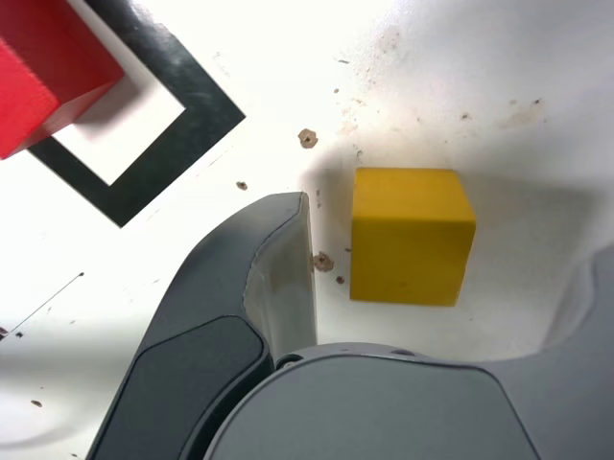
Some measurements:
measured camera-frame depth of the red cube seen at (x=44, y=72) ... 118 mm
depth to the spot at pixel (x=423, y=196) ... 129 mm
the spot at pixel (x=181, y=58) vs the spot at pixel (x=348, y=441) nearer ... the spot at pixel (x=348, y=441)
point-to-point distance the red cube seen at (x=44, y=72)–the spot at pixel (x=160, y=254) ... 107 mm
